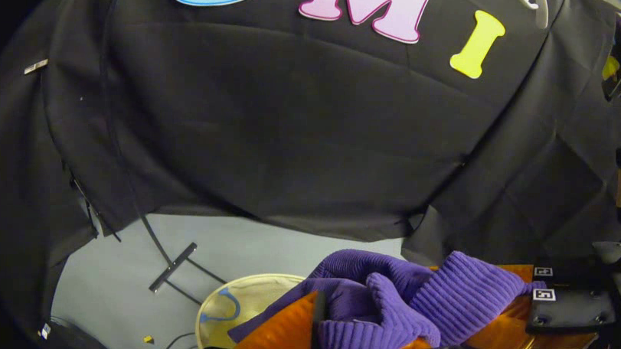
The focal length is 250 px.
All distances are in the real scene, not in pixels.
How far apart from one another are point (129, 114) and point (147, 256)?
0.645 m

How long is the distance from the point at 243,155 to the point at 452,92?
736 millimetres

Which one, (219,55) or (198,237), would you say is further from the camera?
(198,237)

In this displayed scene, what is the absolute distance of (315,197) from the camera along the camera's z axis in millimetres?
957

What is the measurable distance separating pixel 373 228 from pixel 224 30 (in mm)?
1006

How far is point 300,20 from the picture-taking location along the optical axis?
0.516 m

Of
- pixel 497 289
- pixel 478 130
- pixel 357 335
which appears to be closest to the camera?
pixel 357 335

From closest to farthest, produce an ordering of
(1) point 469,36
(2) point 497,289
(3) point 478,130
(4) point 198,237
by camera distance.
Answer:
(2) point 497,289, (1) point 469,36, (3) point 478,130, (4) point 198,237

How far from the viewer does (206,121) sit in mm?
692

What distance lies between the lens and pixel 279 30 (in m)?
0.532

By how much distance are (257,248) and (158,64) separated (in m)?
0.821

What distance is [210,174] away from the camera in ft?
2.757

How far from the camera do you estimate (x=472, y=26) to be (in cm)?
49.2

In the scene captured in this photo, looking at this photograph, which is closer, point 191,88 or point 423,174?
point 191,88

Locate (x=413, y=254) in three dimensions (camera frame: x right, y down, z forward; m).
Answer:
(0.460, 0.413, 0.983)

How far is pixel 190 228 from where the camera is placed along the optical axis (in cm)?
94.0

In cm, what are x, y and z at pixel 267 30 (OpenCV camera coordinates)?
(-12.0, -42.5, 52.7)

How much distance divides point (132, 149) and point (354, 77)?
0.798 metres

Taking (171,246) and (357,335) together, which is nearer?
(357,335)

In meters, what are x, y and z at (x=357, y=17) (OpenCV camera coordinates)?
(0.114, -0.475, 0.513)

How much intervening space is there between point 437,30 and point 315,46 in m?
0.365

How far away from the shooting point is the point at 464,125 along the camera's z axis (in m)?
0.752

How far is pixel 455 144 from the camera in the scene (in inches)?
31.82
